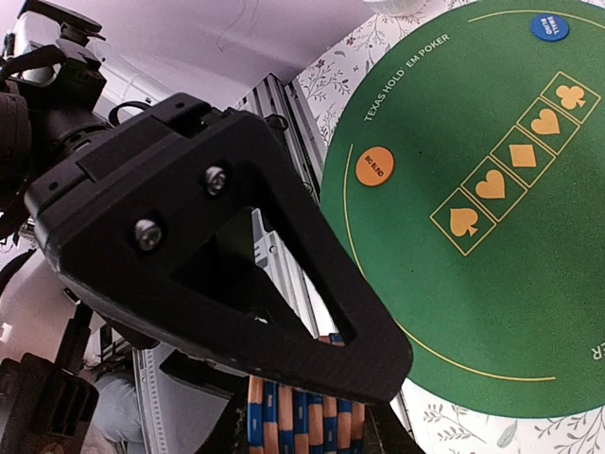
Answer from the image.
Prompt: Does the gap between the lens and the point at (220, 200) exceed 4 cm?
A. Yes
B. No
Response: A.

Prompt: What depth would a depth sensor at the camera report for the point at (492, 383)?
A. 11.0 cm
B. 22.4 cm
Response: B.

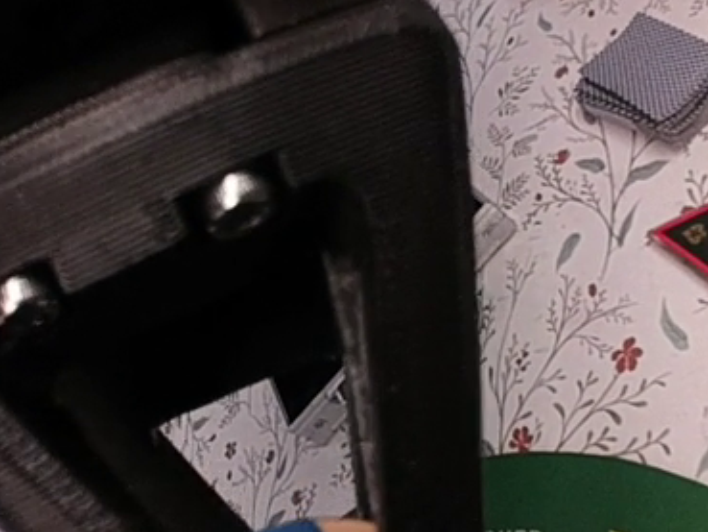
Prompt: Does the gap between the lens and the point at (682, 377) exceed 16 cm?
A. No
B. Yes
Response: B.

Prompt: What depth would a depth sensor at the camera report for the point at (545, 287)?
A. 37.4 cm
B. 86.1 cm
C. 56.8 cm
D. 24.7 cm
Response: A.

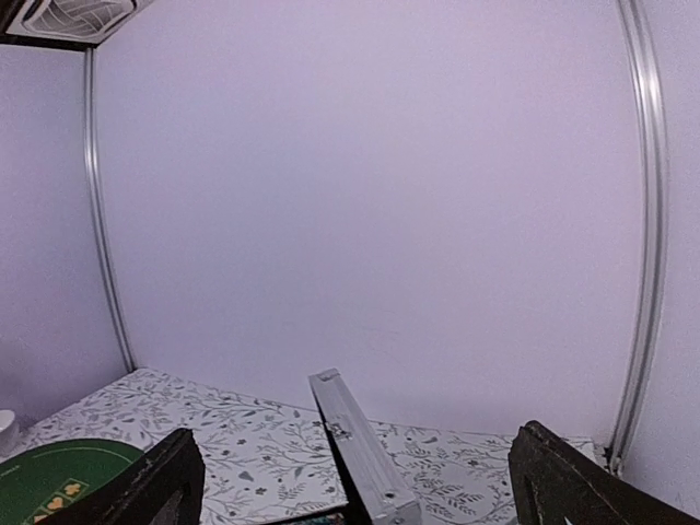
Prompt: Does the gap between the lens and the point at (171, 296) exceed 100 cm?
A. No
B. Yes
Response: A.

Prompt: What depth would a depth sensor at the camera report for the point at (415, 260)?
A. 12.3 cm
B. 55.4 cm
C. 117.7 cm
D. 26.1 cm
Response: B.

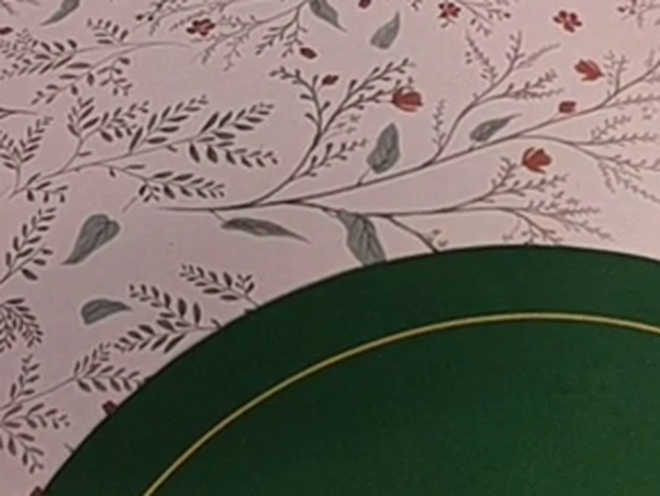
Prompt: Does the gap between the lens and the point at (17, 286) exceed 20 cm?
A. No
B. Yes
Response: B.

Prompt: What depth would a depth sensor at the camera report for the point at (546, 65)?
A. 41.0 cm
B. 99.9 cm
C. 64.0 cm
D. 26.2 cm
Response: A.

